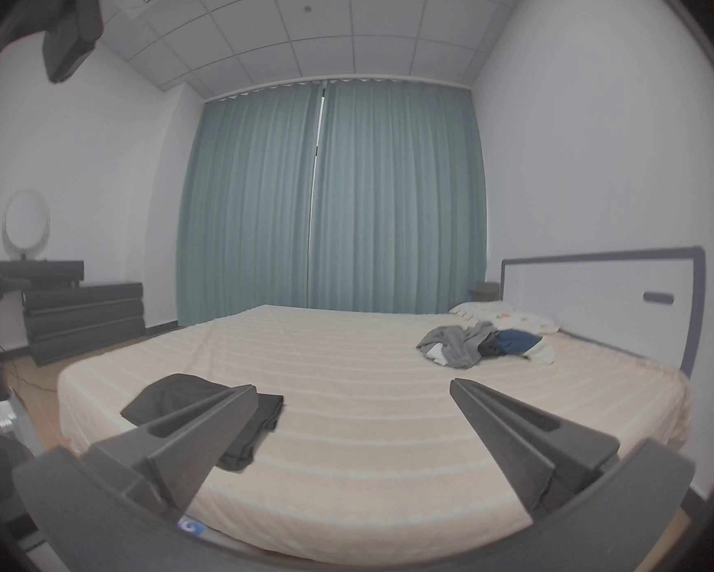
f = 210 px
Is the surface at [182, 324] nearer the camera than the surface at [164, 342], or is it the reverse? the surface at [164, 342]
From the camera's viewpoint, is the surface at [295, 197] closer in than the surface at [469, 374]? nope
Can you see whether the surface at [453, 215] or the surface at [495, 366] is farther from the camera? the surface at [453, 215]
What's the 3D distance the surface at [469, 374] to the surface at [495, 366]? approximately 0.15 m
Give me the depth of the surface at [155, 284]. approximately 1.69 m
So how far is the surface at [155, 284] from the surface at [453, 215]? approximately 3.12 m
